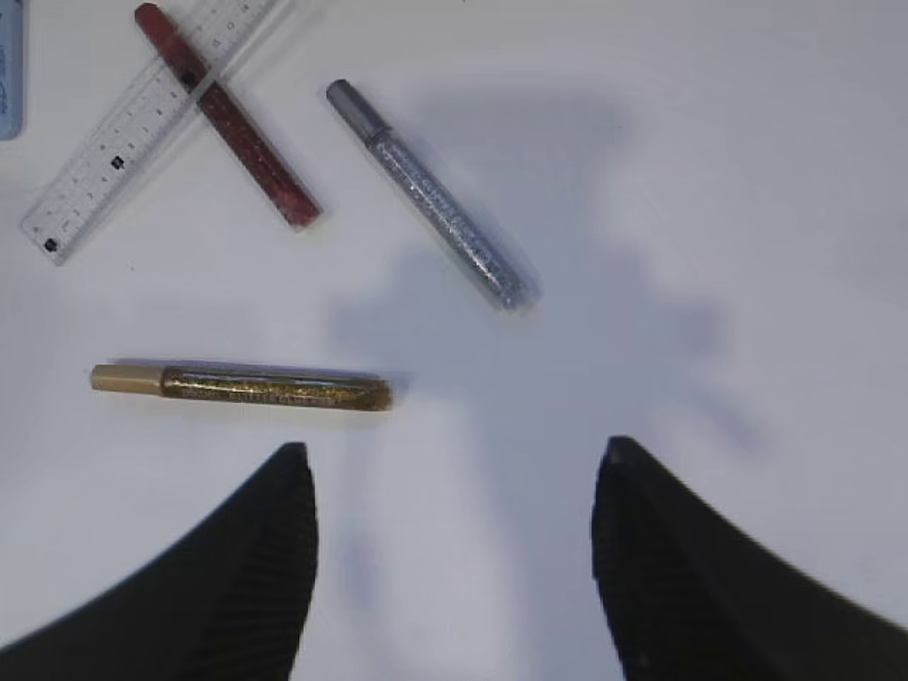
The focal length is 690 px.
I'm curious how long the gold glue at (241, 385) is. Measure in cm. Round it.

13cm

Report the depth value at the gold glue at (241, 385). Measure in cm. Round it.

30cm

